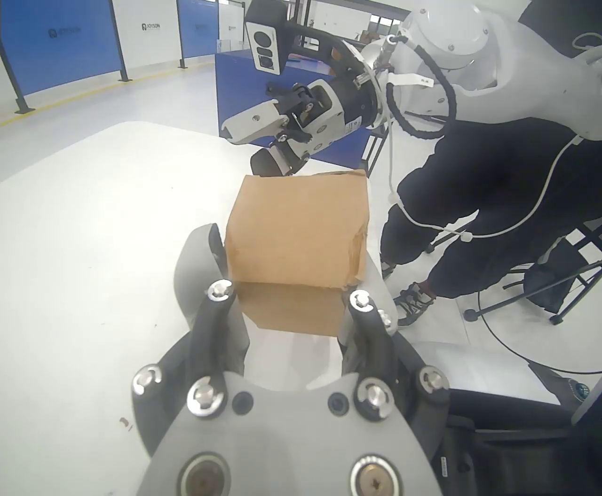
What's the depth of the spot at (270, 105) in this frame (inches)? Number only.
7.3
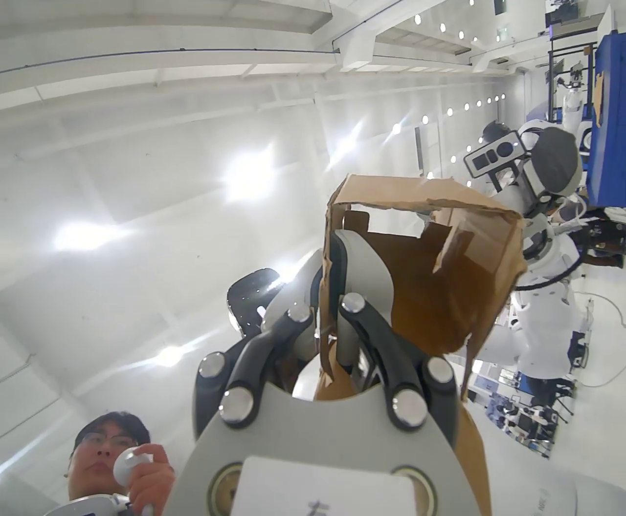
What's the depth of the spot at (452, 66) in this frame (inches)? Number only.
211.2
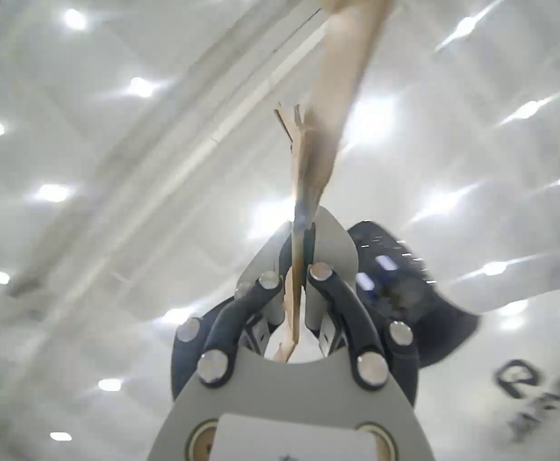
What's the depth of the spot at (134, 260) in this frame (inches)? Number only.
190.9
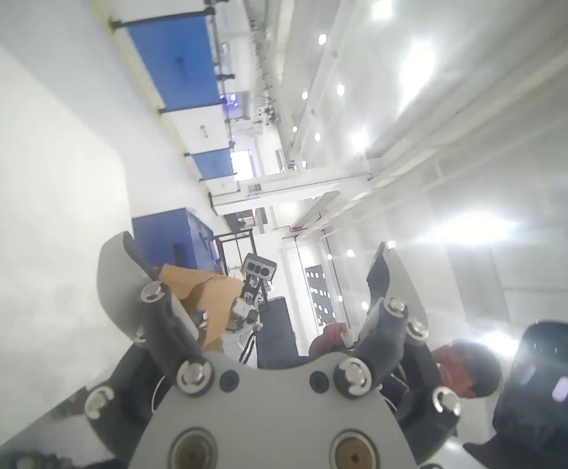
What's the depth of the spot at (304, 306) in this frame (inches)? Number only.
313.8
